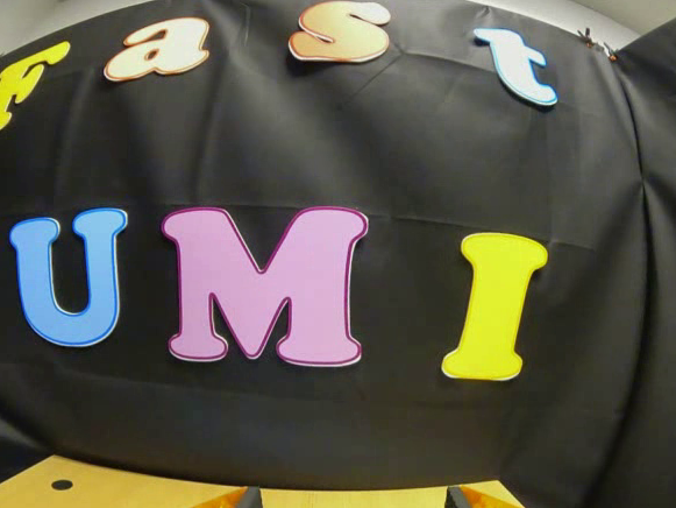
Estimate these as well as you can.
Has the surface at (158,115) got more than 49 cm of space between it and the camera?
Yep
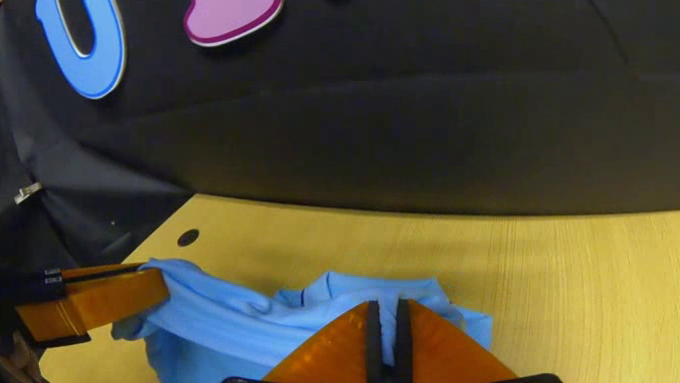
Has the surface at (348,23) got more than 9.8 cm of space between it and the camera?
Yep
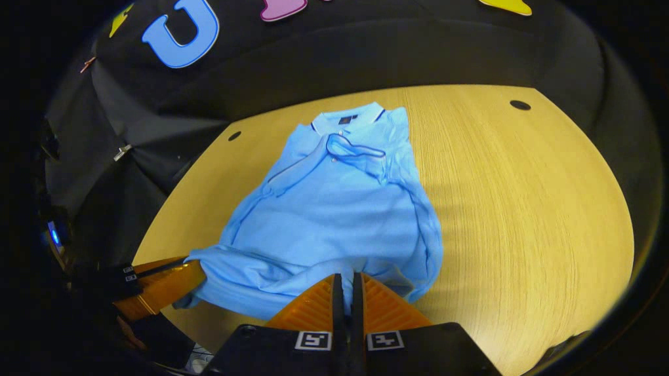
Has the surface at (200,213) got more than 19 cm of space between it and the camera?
Yep
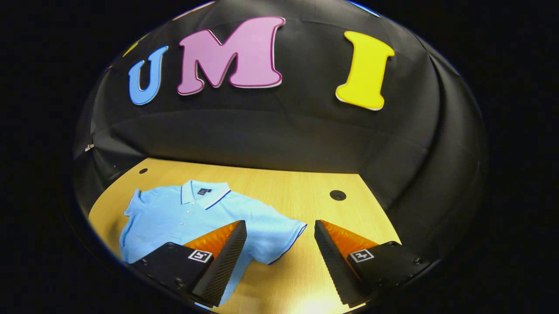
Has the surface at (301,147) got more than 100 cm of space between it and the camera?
Nope
